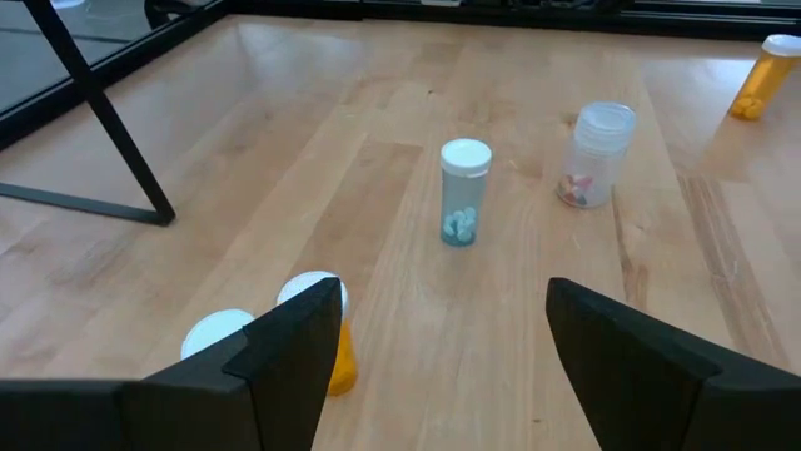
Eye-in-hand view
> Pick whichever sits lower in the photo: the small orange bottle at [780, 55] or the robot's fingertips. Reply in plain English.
In the photo, the robot's fingertips appear lower than the small orange bottle at [780, 55].
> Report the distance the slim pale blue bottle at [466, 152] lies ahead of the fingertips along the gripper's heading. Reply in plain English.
Projected onto the approach axis, the distance from the fingertips to the slim pale blue bottle at [466, 152] comes to 118 millimetres.
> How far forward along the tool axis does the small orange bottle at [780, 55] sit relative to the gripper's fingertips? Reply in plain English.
The remaining forward travel before the fingers are even with the small orange bottle at [780, 55] is 231 millimetres.
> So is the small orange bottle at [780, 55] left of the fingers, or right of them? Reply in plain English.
Aligning the TCP with the small orange bottle at [780, 55] requires a shift to the right.
